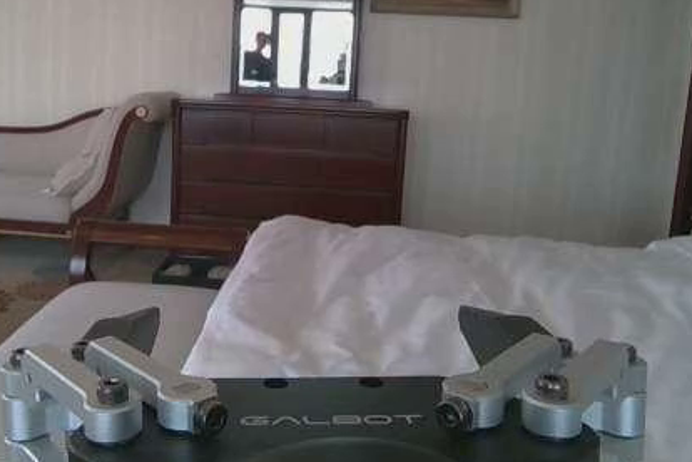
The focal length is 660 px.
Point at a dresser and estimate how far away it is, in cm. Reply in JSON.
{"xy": [256, 159], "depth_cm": 323.2}
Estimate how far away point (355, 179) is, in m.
3.23
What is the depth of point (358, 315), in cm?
110.0
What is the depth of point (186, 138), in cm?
322.7
